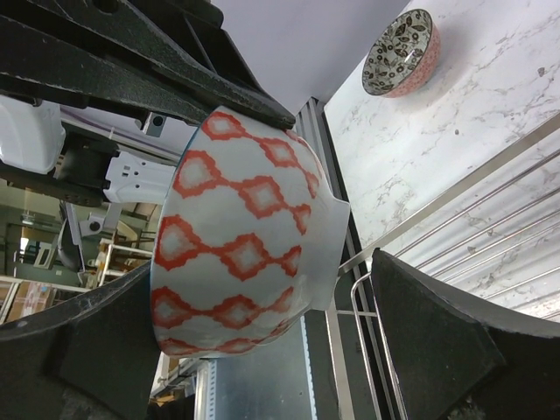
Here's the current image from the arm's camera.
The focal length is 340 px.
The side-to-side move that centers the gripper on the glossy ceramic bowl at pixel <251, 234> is 7 mm left.
